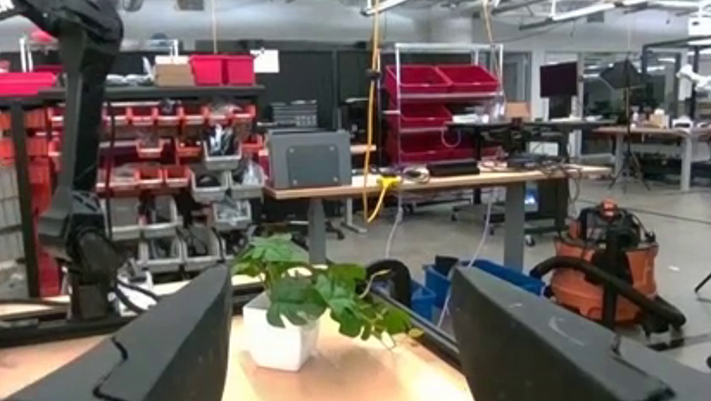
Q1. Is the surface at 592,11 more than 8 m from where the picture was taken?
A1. No.

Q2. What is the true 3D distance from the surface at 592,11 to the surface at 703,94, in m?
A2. 1.24 m.

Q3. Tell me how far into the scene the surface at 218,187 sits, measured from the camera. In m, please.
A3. 2.24 m.

